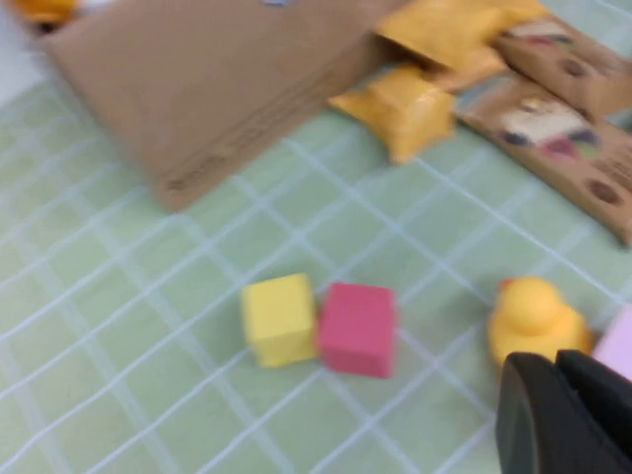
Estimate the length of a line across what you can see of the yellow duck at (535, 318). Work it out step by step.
Actual span ≈ 4.6 cm
Endpoints: (488, 326), (577, 312)
Apparent span = sqrt((577 - 488)^2 + (326 - 312)^2) = 90 px
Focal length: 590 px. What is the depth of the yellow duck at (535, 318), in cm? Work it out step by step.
Depth = focal length * actual span / apparent span = 590 * 4.6 / 90 = 30.2 cm
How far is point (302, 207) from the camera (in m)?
0.424
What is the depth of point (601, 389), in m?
0.094
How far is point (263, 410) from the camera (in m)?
0.346
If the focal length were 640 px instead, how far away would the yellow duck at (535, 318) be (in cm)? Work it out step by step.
Depth = focal length * actual span / apparent span = 640 * 4.6 / 90 = 32.7 cm
